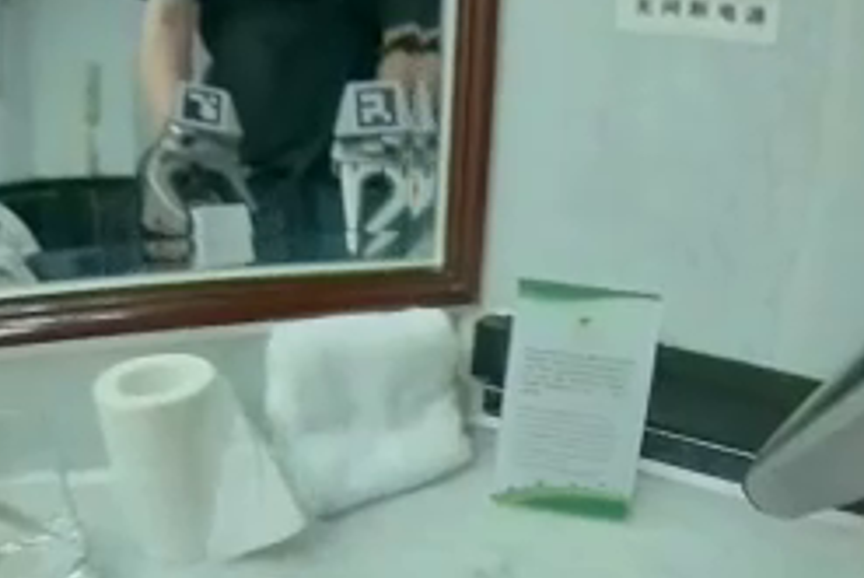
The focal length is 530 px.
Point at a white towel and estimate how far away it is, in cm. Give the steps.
Location: (365, 404)
Edge pixels: (354, 318), (377, 495)
Apparent span = sqrt((377 - 354)^2 + (495 - 318)^2) = 178 px
Physical span: about 11.7 cm
Distance = focal length * physical span / apparent span = 530 * 11.7 / 178 = 34.8 cm
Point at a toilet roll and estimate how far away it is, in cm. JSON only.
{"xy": [204, 488], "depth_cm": 26.3}
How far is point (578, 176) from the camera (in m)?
0.345
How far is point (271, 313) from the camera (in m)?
0.340
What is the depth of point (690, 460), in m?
0.368
